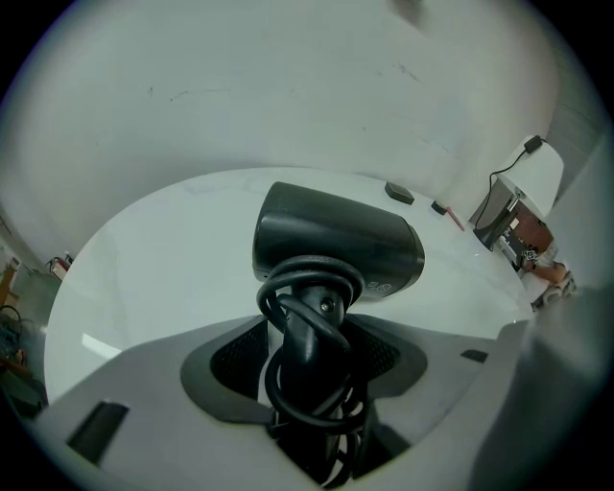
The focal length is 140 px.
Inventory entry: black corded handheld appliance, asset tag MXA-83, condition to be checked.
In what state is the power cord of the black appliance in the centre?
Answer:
Coiled around the handle
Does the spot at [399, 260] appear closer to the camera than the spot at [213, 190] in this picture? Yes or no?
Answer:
Yes.
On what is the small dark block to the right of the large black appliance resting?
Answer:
A white tabletop
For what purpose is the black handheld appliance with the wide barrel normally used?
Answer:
Drying hair
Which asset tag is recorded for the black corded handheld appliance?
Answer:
MXA-83
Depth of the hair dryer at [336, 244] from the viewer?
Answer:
9.4cm or so.
